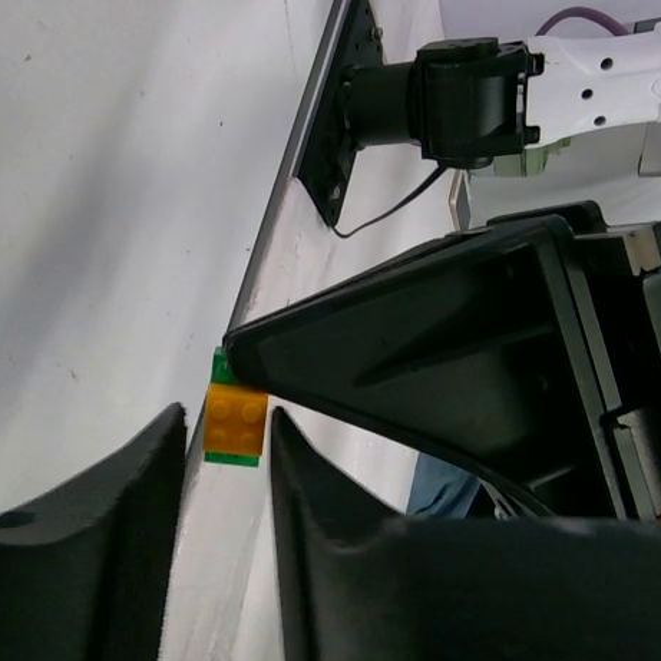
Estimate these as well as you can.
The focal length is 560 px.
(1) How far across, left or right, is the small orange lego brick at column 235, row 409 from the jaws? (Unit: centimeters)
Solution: 0.3 centimetres to the right
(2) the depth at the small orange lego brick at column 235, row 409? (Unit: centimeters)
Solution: approximately 14.5 centimetres
